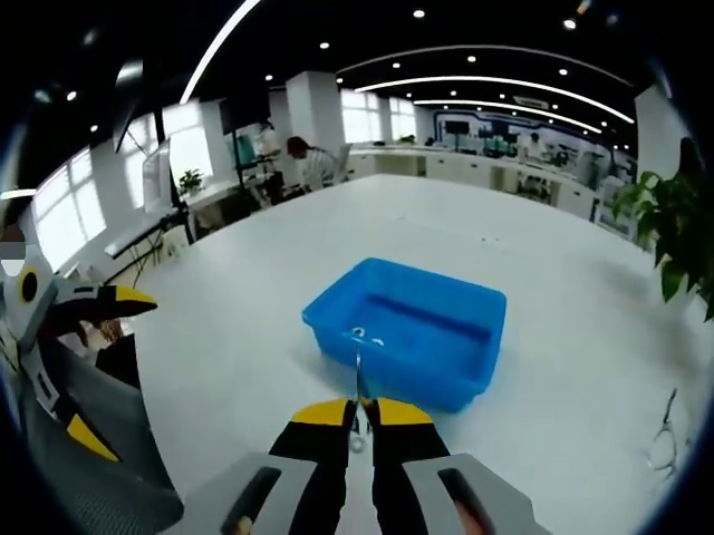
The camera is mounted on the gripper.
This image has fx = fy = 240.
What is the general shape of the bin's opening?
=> The bin's opening is roughly rectangular.
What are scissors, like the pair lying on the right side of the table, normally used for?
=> Scissors are normally used for cutting things such as paper, thread or tape.
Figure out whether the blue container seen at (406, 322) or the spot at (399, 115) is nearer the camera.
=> blue container seen at (406, 322)
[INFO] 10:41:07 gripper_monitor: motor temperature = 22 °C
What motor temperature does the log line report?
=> The log line reports a motor temperature of 22 °C.
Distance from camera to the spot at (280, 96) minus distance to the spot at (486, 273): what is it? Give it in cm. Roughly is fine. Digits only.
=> 301
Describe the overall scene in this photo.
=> A gripper with yellow and black fingertips reaches over a large white table that holds a blue plastic bin. Behind it is a bright office or workshop with windows, counters, a dark ceiling with strip lights, and people in the background. Green leaves show at the right, and another similar gripper is at the left.
